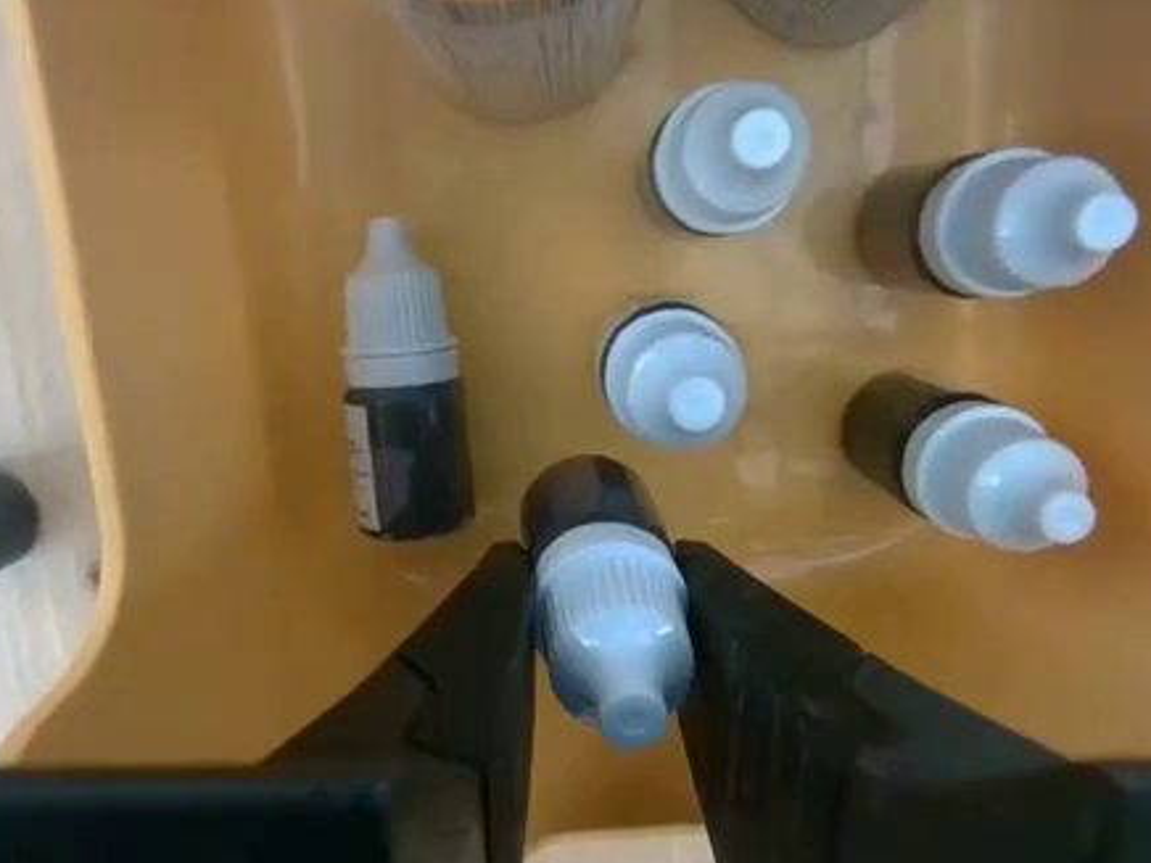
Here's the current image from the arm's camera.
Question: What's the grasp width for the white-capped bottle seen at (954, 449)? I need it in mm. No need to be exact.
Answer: roughly 18 mm

